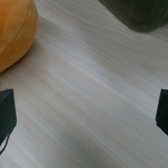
Measured from the camera, point (83, 141) is 155 millimeters away.
Checking point (34, 57) against point (20, 114), the farther from the camera turns out to be point (34, 57).
Point (15, 137) sits 156 millimeters from the camera.
Point (81, 68) appears at a camera distance of 193 millimeters.
Straight-line distance, point (83, 141) to point (34, 57): 124 millimeters.
The camera is separated from point (32, 88) by 182 millimeters.
A string stretched from point (15, 137) to point (20, 114) would measure 25 millimeters.
